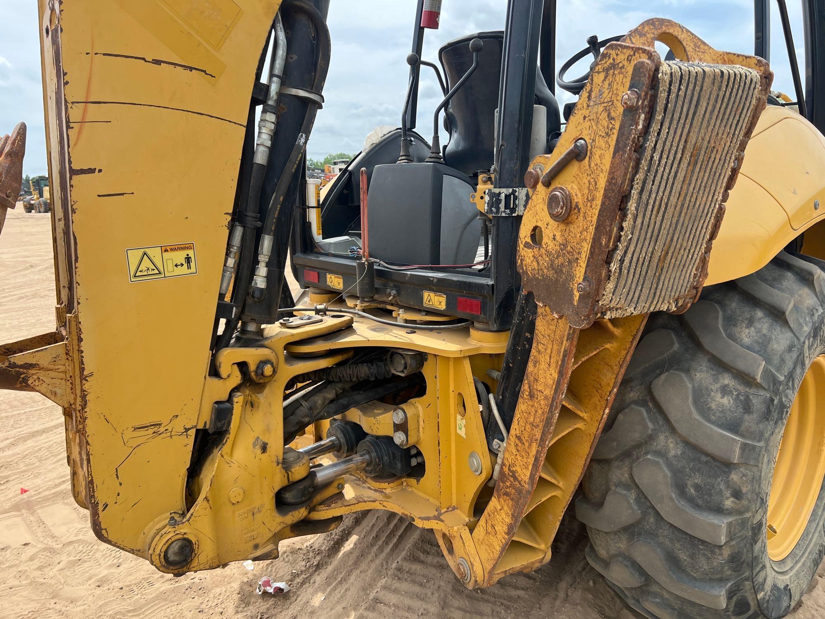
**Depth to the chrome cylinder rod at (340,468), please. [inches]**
approximately 76.3 inches

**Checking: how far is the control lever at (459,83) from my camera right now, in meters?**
approximately 2.035 meters

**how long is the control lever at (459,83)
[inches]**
approximately 16.2 inches

